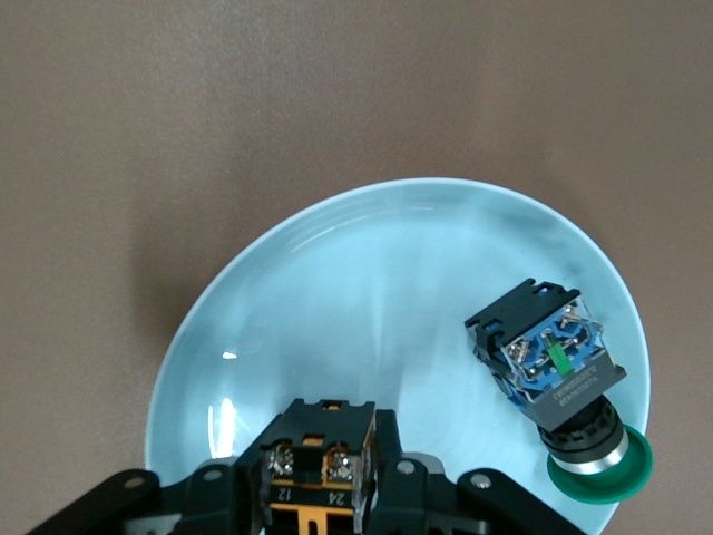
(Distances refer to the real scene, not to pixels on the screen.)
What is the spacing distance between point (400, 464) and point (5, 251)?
0.138m

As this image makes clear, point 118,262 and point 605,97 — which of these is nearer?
point 118,262

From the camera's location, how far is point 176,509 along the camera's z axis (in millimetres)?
106

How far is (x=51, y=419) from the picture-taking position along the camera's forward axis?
147 millimetres

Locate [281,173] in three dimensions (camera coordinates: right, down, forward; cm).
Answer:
(-2.7, -3.3, 14.6)

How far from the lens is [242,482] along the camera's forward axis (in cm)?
11.3

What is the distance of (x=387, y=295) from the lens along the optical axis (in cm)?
15.7

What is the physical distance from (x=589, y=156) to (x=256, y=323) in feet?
0.459

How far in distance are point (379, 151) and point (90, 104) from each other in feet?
0.302

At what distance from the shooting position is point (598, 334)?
0.479ft

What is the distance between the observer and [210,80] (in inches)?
5.38

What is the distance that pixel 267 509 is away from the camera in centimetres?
11.4

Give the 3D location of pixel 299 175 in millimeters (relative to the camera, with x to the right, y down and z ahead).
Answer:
(-21, -33, 147)

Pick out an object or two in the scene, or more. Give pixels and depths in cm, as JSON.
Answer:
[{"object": "plate", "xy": [368, 290], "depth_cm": 15.5}, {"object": "green cap", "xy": [631, 470], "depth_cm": 15.6}, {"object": "orange switch", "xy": [315, 444], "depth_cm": 12.0}]

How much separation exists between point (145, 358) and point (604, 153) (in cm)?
18.7

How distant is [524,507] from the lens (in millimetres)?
98

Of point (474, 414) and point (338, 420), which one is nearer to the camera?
point (338, 420)
